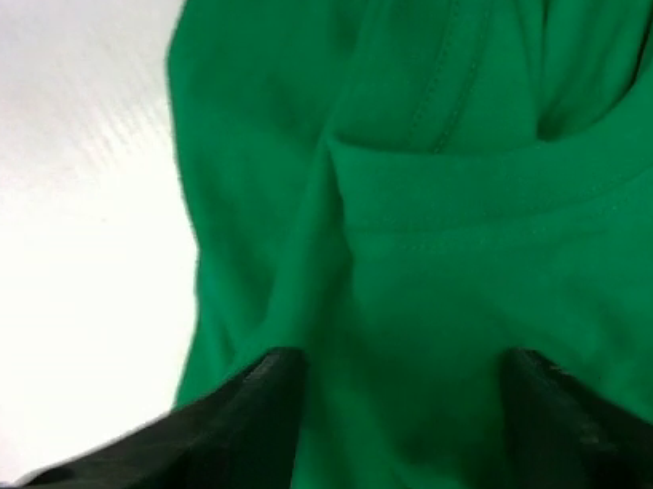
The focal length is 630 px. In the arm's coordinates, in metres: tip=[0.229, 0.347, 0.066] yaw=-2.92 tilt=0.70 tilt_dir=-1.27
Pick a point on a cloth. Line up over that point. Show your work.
Cloth: pixel (476, 133)
Going straight down, the gripper lands at: (402, 360)
Offset right in the image ≈ 0.017 m
Offset up in the image ≈ 0.054 m
Image right, in the arm's axes = (cos(yaw), sin(yaw)) = (cos(-2.92), sin(-2.92)) = (-0.976, -0.220)
Image up, in the arm's axes = (-sin(yaw), cos(yaw)) = (0.220, -0.976)
Move = offset right · image right + offset up · image up = 0.017 · (-0.976, -0.220) + 0.054 · (0.220, -0.976) = (-0.005, -0.056) m
New position = tip + move = (0.229, 0.347) + (-0.005, -0.056) = (0.224, 0.291) m
Distance to move = √((-0.005)² + (-0.056)²) = 0.056 m
Lined up before moving (within 0.02 m)? 0.056 ≥ 0.02, so no
